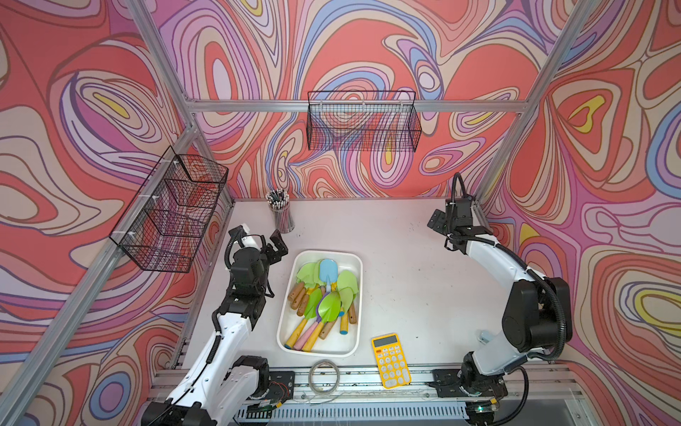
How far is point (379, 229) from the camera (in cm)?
111.6
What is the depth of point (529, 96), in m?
0.89
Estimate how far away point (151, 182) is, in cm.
74.7
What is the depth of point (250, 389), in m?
0.61
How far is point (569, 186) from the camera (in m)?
0.76
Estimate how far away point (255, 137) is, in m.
1.02
